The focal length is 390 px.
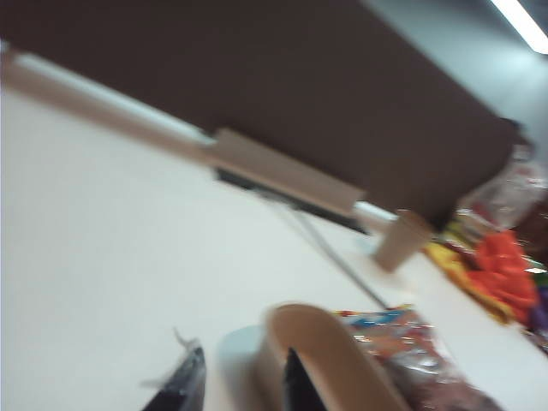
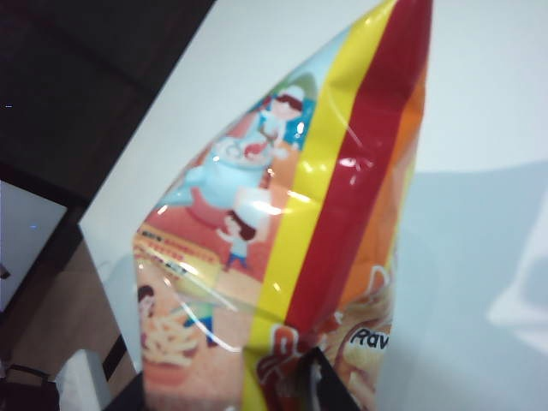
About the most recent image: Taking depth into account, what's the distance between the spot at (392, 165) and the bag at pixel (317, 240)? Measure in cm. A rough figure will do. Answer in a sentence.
It comes to 2 cm.
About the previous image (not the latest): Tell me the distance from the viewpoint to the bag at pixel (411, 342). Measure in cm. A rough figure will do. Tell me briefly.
Maybe 37 cm.
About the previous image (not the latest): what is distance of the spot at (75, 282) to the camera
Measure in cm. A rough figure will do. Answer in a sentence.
It's roughly 31 cm from the lens.
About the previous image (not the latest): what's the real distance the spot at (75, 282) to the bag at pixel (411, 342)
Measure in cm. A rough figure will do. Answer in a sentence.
I'd say 30 cm.
